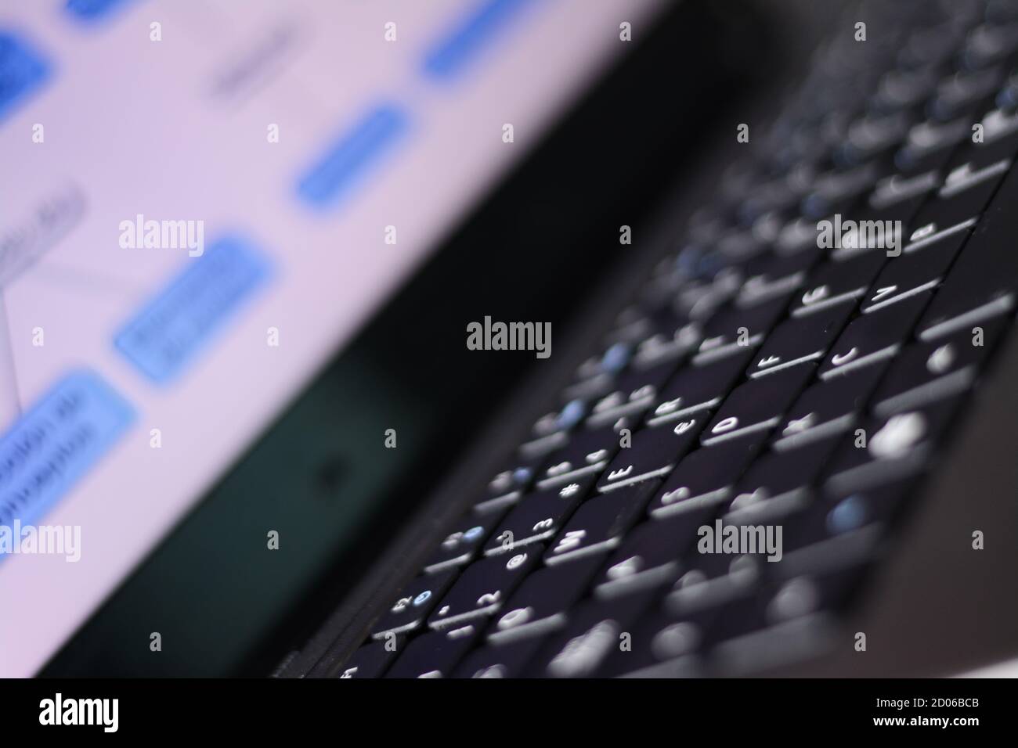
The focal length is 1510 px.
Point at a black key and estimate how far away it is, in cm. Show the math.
Pixel: (838, 524)
Edge pixels: (774, 565), (911, 483)
Size in the image = sqrt((911 - 774)^2 + (565 - 483)^2) = 160 px
Physical size ≈ 1.5 cm
Distance = focal length * physical size / size in the image = 1510 * 1.5 / 160 = 14.2 cm
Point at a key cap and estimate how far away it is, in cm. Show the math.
Pixel: (891, 447)
Edge pixels: (828, 487), (958, 404)
Size in the image = sqrt((958 - 828)^2 + (487 - 404)^2) = 154 px
Physical size ≈ 1.5 cm
Distance = focal length * physical size / size in the image = 1510 * 1.5 / 154 = 14.7 cm
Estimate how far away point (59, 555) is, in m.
0.18
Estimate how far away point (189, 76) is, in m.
0.21
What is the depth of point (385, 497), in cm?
20.8
